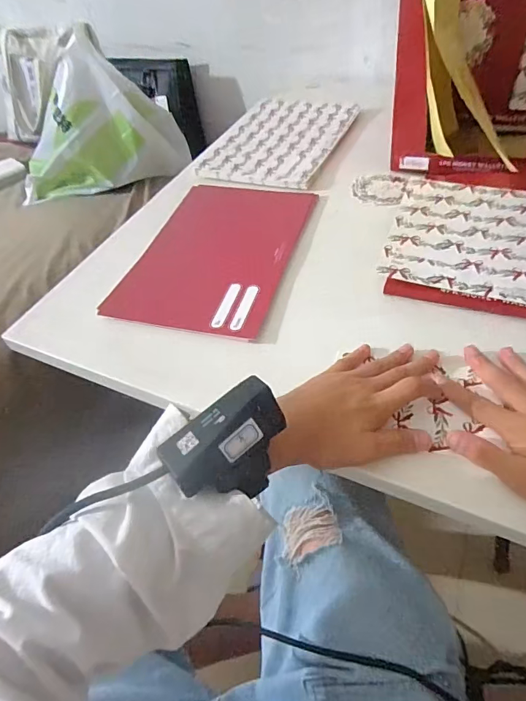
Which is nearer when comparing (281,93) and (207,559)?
(207,559)

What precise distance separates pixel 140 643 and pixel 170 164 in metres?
0.818

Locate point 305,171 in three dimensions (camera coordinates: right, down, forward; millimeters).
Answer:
(58, -245, 580)

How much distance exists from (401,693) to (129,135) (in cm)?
87.8

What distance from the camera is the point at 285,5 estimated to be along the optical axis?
79.4 cm

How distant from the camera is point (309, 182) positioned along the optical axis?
56.4 cm

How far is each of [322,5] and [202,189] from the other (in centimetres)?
47.3

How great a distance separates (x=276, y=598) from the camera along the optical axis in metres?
0.381

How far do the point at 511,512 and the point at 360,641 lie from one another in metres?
0.150

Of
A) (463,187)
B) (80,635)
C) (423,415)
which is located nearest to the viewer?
(80,635)

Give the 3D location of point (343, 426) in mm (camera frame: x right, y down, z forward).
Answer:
(55, 52, 291)

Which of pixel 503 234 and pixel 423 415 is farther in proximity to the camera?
pixel 503 234

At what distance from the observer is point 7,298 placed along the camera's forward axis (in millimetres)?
656

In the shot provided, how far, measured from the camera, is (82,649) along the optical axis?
0.649 feet

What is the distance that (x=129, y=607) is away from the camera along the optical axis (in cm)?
21.9

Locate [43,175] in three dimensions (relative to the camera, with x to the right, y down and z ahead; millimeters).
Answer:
(-425, -340, 825)

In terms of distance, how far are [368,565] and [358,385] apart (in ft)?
0.487

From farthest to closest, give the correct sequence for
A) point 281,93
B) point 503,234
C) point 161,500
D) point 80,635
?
point 281,93 → point 503,234 → point 161,500 → point 80,635

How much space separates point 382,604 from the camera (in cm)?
33.1

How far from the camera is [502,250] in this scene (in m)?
0.415

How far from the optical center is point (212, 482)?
0.234 meters

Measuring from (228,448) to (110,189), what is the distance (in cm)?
76.1

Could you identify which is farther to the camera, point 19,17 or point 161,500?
point 19,17
